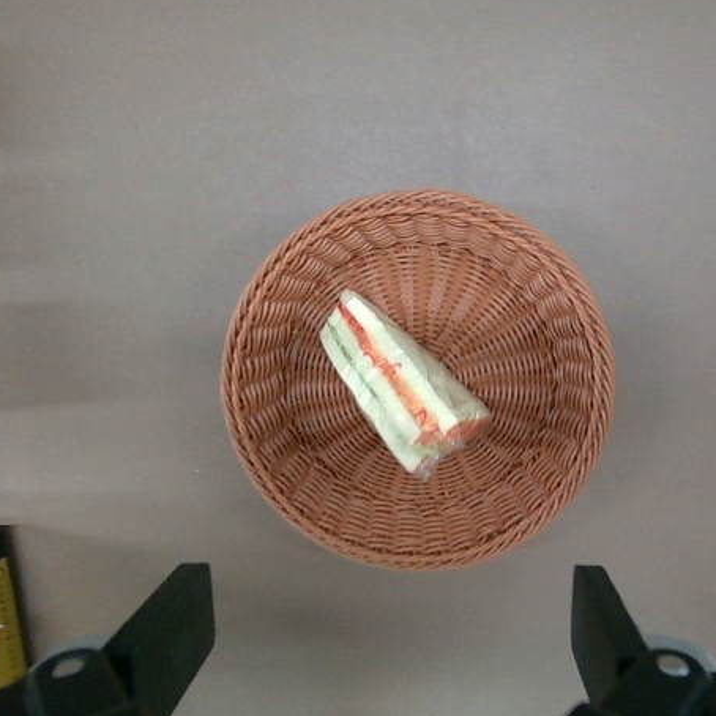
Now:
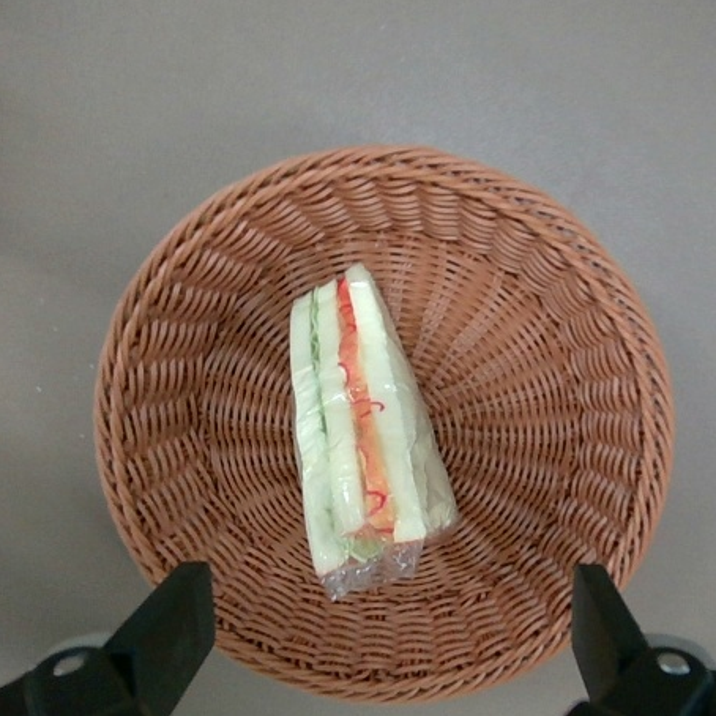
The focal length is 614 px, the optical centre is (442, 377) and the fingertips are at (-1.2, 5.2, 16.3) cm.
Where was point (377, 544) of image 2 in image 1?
[435, 440]
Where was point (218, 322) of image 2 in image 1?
[281, 371]
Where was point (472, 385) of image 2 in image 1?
[454, 326]
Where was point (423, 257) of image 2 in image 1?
[382, 263]
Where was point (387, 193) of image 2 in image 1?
[339, 238]
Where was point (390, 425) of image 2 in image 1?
[409, 371]
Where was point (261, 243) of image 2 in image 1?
[281, 309]
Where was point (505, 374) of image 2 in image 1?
[471, 308]
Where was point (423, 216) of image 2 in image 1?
[369, 239]
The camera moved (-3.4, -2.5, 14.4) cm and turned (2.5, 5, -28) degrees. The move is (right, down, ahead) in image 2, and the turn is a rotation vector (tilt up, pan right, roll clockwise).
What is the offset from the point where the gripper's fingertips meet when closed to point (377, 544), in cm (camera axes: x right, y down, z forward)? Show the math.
In image 1: (435, 440)
Lens distortion: small
Corrected for the turn = (435, 440) rotated by (-2.5, -5, 28) degrees = (348, 443)
Parallax in y = 443 − 544 = -101 px
Pixels from centre = 443 − 377 = 66 px
Depth = (focal length × move down − pixels from centre × move ahead) ÷ parallax = (614 × (-2.5) − 66 × 14.4) ÷ (-101) = (-1535 − 950.4) ÷ (-101) = -2485.4 ÷ (-101) = 24.6 cm
Right of the camera = (x − centre x) × depth ÷ focal length = (377 − 442) × 24.6 ÷ 614 = -2.6 cm
Down from the camera = (y − centre y) × depth ÷ focal length = (544 − 377) × 24.6 ÷ 614 = 6.7 cm
From the fingertips = (right, down, depth) − fingertips = (-2.6, 6.7, 24.6) − (-1.2, 5.2, 16.3) = (-1.4, 1.5, 8.3) cm
Between the fingers? no
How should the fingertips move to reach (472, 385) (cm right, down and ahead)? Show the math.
In image 1: (454, 326)
Lens distortion: small
Corrected for the turn = (454, 326) rotated by (-2.5, -5, 28) degrees = (419, 351)
Parallax in x = 419 − 472 = -53 px
Pixels from centre = 419 − 442 = -23 px
Depth = (focal length × move right − pixels from centre × move ahead) ÷ parallax = (614 × (-3.4) − (-23) × 14.4) ÷ (-53) = (-2087.6 − (-331.2)) ÷ (-53) = -1756.4 ÷ (-53) = 33.1 cm
Right of the camera = (x − centre x) × depth ÷ focal length = (472 − 442) × 33.1 ÷ 614 = 1.6 cm
Down from the camera = (y − centre y) × depth ÷ focal length = (385 − 377) × 33.1 ÷ 614 = 0.4 cm
From the fingertips = (right, down, depth) − fingertips = (1.6, 0.4, 33.1) − (-1.2, 5.2, 16.3) = (2.8, -4.8, 16.8) cm
Between the fingers? no
